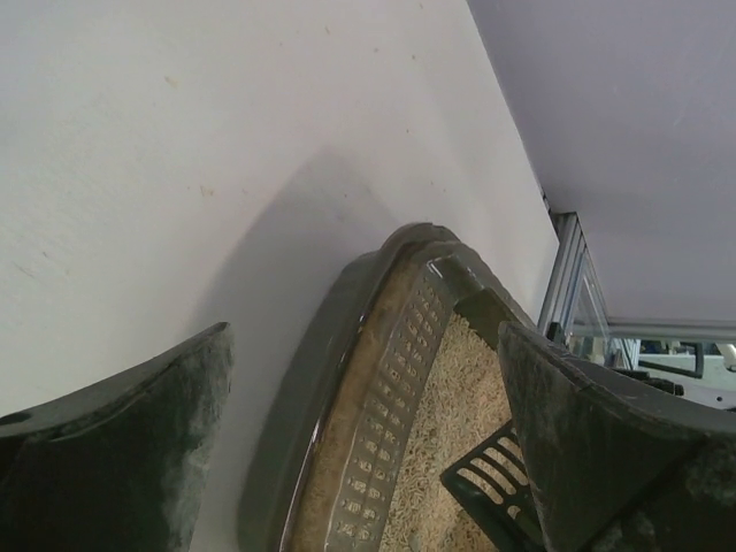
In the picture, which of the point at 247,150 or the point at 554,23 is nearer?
the point at 247,150

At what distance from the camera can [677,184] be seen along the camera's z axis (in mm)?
639

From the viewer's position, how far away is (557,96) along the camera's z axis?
60.8cm

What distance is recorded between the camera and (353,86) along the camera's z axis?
338 millimetres

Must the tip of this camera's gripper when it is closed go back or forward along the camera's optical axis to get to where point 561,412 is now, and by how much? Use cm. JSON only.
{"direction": "back", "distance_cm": 4.8}

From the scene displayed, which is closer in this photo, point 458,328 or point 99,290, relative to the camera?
point 99,290

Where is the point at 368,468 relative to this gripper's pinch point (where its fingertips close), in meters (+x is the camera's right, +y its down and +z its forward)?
(0.001, 0.083, 0.086)

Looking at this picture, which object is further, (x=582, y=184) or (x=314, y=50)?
(x=582, y=184)

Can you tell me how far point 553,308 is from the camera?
2.131ft

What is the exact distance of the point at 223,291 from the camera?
0.249 metres

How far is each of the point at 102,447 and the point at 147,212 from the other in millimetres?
167

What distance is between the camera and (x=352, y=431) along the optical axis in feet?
0.727

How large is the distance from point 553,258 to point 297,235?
19.62 inches

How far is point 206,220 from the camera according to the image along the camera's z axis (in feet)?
0.796

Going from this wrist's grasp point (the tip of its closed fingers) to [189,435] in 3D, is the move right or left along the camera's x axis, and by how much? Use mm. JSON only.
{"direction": "left", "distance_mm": 44}

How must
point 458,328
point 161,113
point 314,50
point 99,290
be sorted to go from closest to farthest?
point 99,290, point 161,113, point 314,50, point 458,328

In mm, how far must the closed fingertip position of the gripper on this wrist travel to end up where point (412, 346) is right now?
119

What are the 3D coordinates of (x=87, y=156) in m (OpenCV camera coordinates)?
(-0.128, -0.054, 0.199)

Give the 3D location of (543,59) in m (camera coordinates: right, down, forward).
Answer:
(0.224, -0.284, 0.579)

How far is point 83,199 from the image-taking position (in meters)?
0.197

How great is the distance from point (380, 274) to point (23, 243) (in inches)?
6.56

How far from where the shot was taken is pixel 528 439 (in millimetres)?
123

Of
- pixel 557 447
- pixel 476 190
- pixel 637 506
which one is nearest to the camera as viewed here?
pixel 637 506

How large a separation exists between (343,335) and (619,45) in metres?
0.528

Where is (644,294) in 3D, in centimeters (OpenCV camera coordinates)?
(51.0, 3.4, 82.9)

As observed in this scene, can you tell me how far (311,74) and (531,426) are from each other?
27.1 centimetres

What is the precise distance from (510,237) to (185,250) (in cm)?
41.8
